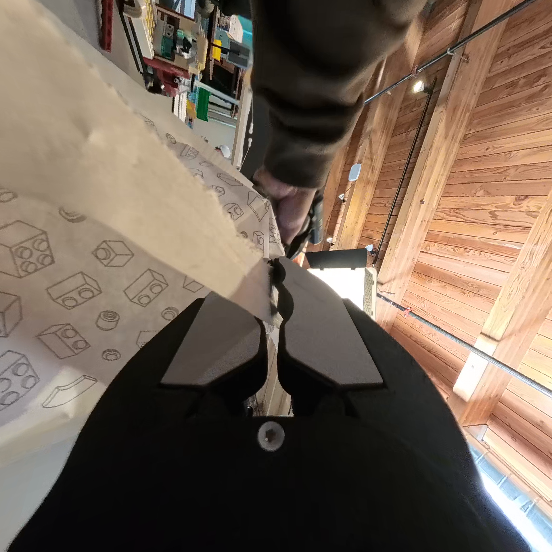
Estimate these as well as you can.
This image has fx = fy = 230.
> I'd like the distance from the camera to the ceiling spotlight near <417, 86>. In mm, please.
It's about 2914 mm away.
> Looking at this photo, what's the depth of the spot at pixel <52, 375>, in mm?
Approximately 117 mm.
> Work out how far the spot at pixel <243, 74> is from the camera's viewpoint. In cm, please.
Close to 480.8 cm.
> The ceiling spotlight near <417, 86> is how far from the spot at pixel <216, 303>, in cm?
roughly 411.6 cm
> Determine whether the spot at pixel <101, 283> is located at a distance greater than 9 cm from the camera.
Yes.
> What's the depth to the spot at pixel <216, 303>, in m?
Looks like 0.093 m.
